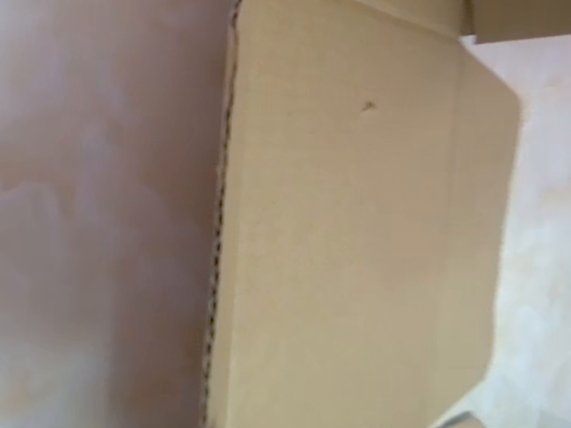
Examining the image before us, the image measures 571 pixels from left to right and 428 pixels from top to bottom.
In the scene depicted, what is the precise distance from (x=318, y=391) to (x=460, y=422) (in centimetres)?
13.4

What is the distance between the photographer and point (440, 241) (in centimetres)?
23.9

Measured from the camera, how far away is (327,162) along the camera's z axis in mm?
165

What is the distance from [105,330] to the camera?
0.15 metres

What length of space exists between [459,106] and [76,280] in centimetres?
15.9

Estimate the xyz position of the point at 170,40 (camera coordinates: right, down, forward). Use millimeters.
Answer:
(-30, -42, 146)

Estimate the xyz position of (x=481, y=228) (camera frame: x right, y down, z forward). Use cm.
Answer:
(8.3, 0.4, 27.6)

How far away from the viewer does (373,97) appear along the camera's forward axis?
17.8 centimetres

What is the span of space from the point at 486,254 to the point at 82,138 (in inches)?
8.11

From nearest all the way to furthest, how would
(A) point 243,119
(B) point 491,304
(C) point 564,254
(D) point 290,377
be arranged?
(A) point 243,119 → (D) point 290,377 → (B) point 491,304 → (C) point 564,254

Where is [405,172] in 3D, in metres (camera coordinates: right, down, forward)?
(0.038, -0.014, 0.204)

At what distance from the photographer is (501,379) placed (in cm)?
32.0

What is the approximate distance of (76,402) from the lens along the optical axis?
146mm

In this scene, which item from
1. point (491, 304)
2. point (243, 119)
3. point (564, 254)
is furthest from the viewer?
point (564, 254)

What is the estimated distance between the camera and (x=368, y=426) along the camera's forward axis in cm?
21.2

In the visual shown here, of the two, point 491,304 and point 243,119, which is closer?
point 243,119

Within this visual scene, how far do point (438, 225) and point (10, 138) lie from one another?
16.3 centimetres

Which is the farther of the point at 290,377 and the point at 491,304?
the point at 491,304

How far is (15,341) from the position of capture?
0.13 meters

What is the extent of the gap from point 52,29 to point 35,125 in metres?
0.02

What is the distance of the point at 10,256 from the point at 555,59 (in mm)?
285

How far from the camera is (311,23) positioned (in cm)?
14.9
